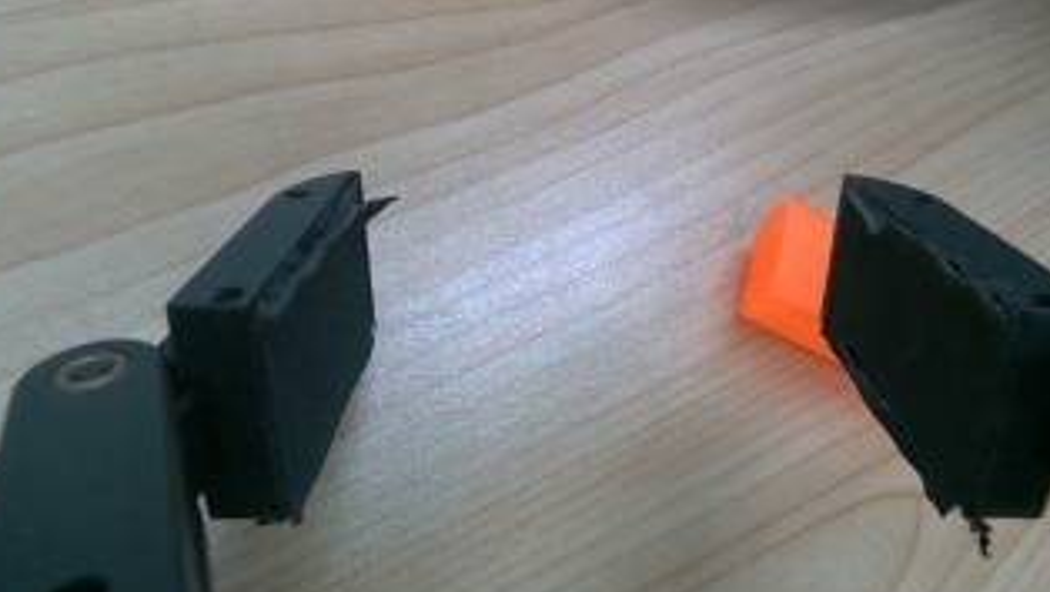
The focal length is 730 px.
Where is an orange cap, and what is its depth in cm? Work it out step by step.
Position in the image: (787, 265)
Endpoints: (787, 199), (787, 336)
Size in the image = 336 - 199 = 137 px
Physical size ≈ 2.4 cm
Depth = focal length * physical size / size in the image = 730 * 2.4 / 137 = 12.8 cm
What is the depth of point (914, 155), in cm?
17.1
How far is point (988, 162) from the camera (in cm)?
17.8
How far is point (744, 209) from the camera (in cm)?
14.6
